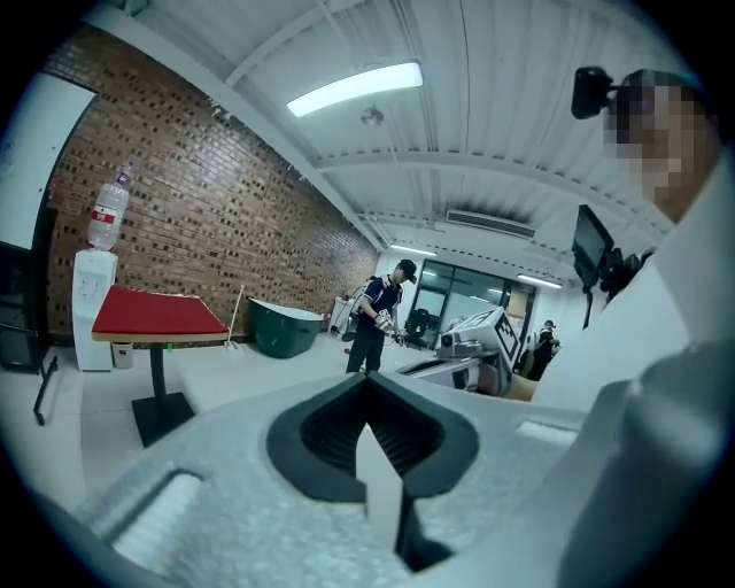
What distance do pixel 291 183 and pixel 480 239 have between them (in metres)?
4.009

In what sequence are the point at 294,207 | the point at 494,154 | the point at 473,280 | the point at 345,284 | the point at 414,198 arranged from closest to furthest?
the point at 494,154 < the point at 294,207 < the point at 414,198 < the point at 345,284 < the point at 473,280

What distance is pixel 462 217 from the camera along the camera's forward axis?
243.0 cm

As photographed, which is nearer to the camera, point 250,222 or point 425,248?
point 250,222

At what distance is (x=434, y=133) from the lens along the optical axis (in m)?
1.443

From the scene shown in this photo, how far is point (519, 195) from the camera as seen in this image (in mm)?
1797

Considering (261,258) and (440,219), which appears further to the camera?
(440,219)

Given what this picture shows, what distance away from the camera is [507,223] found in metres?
2.101

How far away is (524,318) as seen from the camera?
13.161ft

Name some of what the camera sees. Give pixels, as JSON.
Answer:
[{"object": "cloth", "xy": [161, 312]}]

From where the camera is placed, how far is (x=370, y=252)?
5.006 m

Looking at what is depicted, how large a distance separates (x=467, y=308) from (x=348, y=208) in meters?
4.232

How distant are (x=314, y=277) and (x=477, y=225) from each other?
2.861m

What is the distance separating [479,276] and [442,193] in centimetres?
326.5

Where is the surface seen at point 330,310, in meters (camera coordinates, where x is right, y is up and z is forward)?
(-0.829, -0.450, 3.813)

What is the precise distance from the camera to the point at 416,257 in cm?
506.8

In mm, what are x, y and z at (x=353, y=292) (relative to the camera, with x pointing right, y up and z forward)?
(-380, -46, 4621)

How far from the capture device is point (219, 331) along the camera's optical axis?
65.9cm
